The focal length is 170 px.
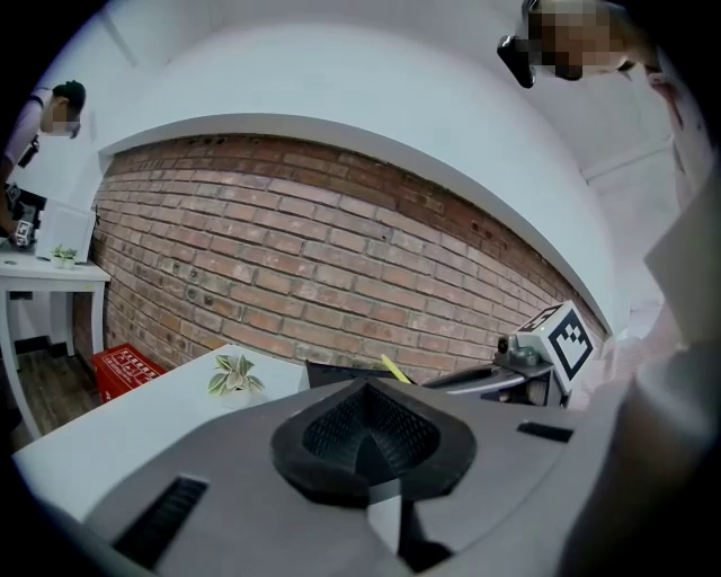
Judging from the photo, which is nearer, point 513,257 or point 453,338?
point 453,338

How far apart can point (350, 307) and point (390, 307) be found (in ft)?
0.40

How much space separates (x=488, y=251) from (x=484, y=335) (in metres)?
0.33

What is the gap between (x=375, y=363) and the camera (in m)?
0.50

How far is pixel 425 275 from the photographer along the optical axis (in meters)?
0.54

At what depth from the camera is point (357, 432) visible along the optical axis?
3.55 inches

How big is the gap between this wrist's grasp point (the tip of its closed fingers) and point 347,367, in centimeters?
29.1

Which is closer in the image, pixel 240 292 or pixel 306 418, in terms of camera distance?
pixel 306 418

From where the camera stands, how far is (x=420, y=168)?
1.509 ft

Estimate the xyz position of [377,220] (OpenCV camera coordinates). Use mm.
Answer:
(48, -222, 514)

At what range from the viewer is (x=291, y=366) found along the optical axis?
43.6 centimetres

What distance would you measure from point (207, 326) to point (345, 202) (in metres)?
0.59

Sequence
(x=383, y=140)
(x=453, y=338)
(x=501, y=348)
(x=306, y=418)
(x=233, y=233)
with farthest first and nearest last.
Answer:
1. (x=453, y=338)
2. (x=233, y=233)
3. (x=383, y=140)
4. (x=501, y=348)
5. (x=306, y=418)

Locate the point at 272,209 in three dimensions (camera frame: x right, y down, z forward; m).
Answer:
(-0.283, -0.253, 0.464)

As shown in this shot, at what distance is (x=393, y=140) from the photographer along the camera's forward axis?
382mm

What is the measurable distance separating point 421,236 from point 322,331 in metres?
0.44

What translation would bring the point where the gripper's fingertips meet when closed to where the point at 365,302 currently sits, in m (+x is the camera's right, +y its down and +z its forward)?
(0.000, -0.016, 0.391)

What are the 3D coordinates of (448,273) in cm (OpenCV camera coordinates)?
(29.7, -5.8, 55.0)

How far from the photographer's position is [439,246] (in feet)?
1.79

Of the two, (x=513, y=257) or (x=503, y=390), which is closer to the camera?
(x=503, y=390)

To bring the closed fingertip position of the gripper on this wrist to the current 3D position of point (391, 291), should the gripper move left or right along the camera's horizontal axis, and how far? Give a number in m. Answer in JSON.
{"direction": "right", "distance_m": 0.079}

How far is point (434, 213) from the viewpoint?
54.7cm

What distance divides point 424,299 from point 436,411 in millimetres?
496

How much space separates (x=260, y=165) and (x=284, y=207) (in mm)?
209

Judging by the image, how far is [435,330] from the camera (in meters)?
0.54

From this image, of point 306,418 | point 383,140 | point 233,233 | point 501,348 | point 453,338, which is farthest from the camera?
point 453,338

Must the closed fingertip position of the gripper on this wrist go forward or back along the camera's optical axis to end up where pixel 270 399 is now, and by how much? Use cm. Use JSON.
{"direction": "forward", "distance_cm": 16.6}
